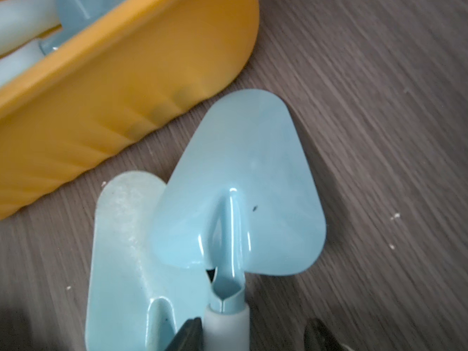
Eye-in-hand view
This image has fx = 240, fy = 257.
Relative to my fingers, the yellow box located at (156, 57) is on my left.
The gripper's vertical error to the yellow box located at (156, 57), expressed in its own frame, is 9.1 centimeters up.
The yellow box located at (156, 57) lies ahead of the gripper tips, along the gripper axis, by 3.1 centimeters.
